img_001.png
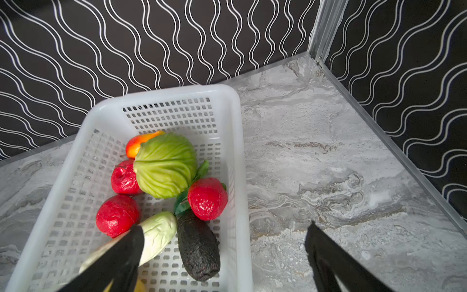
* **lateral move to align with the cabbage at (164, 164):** 86 mm left
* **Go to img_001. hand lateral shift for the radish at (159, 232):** 92 mm left
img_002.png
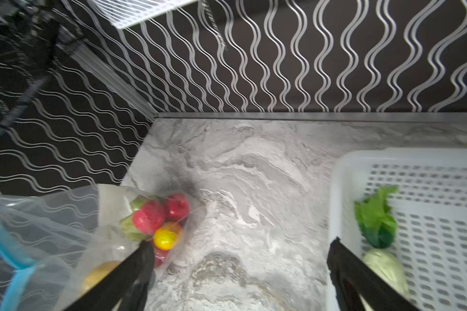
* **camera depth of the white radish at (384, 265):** 219 mm
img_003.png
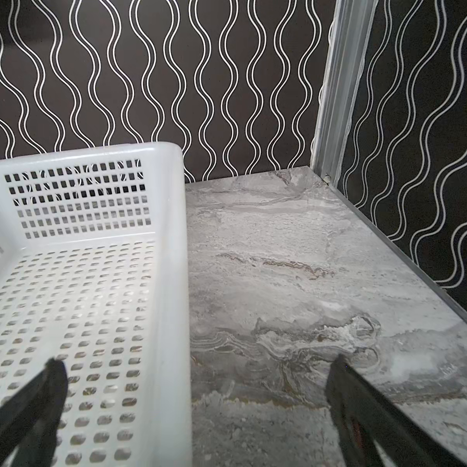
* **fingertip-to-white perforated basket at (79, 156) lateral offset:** 127 mm left
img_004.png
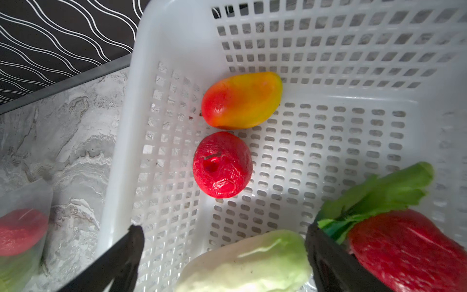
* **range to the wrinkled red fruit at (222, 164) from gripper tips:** 59 mm
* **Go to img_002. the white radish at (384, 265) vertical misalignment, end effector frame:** 131 mm down
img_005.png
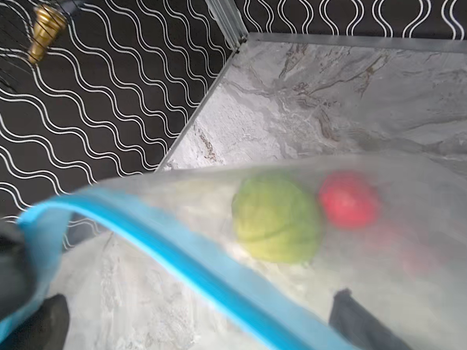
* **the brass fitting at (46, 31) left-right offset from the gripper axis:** 145 mm left
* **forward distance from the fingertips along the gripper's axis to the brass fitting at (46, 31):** 220 mm
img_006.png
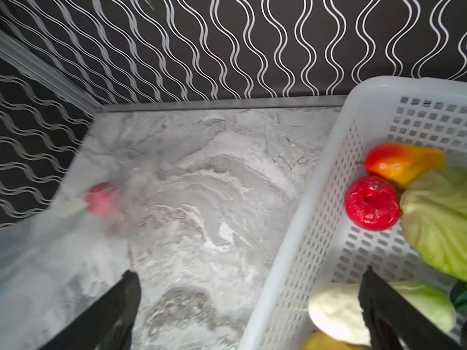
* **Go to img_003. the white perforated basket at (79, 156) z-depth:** 290 mm
